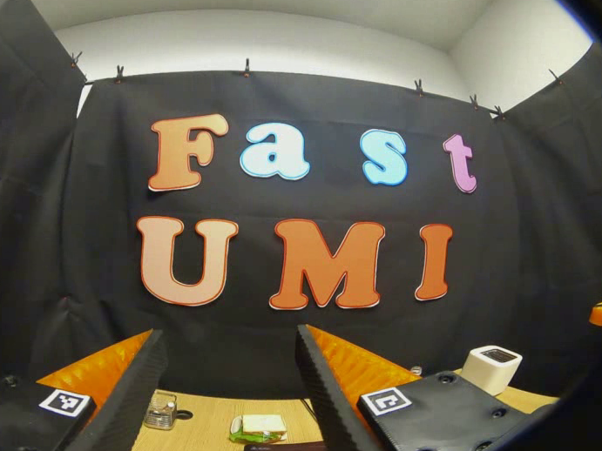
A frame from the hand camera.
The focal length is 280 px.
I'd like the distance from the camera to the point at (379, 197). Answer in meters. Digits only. 0.901
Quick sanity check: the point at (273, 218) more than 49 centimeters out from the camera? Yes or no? Yes
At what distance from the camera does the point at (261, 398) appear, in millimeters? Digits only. 739
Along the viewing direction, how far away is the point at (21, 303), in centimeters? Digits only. 42.8
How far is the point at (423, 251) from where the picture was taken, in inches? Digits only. 35.3
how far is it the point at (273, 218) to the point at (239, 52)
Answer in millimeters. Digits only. 1838
